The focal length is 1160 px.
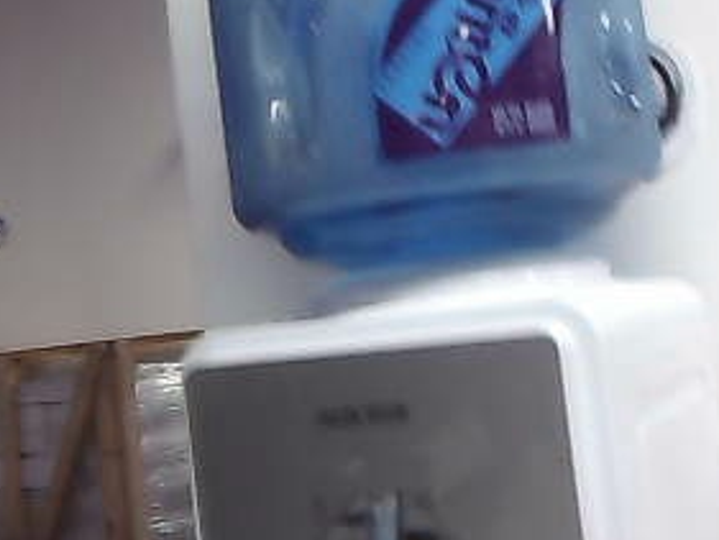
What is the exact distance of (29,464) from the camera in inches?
100.97

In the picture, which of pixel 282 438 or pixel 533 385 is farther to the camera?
pixel 282 438

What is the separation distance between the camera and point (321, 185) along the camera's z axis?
683 millimetres

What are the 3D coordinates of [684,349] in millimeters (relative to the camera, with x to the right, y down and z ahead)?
(197, 48, 708)

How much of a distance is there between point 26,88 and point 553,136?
9.279 ft

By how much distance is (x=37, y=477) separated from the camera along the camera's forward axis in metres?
2.55

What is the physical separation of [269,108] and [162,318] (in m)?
2.96

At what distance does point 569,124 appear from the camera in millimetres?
647

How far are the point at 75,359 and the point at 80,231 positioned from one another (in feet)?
3.13

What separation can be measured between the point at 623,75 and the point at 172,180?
3114mm

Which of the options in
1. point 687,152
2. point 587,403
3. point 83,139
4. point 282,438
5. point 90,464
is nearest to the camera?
point 587,403

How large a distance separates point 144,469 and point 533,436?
6.565ft

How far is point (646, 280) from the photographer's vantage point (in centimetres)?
74.1

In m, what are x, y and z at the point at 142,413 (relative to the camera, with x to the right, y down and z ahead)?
(-0.457, 0.301, 2.464)

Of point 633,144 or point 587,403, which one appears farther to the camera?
point 633,144

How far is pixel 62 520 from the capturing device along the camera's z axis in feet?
8.24

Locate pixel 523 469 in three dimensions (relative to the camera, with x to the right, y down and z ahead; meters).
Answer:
(0.080, 0.097, 0.572)

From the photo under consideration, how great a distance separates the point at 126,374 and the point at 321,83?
1830 millimetres

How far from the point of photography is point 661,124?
2.556 feet

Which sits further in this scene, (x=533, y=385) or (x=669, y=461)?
(x=669, y=461)

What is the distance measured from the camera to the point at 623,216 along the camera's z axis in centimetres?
79.4

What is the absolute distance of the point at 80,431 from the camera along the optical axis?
244.3 cm

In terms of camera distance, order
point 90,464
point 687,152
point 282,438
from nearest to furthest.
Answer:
point 282,438
point 687,152
point 90,464
